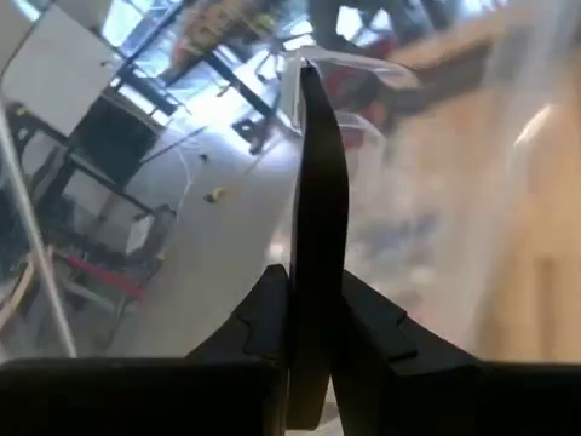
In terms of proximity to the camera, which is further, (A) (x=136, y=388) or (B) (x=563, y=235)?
(B) (x=563, y=235)

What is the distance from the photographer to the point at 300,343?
0.086m

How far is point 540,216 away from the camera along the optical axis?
1.409 feet

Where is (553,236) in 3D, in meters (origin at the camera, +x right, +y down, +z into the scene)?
(0.264, 0.019, 0.408)

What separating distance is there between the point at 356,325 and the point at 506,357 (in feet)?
1.210

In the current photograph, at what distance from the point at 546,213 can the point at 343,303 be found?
16.78 inches

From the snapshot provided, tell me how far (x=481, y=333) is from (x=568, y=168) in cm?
20.3

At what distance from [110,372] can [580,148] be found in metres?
0.530

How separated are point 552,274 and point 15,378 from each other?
453mm

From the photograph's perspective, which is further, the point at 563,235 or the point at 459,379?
the point at 563,235

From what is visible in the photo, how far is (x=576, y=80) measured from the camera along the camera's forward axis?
49.1 cm

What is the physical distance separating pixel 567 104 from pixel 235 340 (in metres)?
0.555

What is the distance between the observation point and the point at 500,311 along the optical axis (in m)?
0.401

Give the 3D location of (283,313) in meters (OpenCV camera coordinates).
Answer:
(-0.001, 0.019, 0.078)

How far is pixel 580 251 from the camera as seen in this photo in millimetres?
385

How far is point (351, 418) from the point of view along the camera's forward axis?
0.085 m

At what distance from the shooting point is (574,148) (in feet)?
1.464

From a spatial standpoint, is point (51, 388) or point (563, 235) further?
point (563, 235)

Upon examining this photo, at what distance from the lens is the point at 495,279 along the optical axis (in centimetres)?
42.3

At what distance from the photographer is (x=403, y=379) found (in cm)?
5.8

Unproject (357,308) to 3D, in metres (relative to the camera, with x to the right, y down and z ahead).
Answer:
(0.014, 0.019, 0.081)
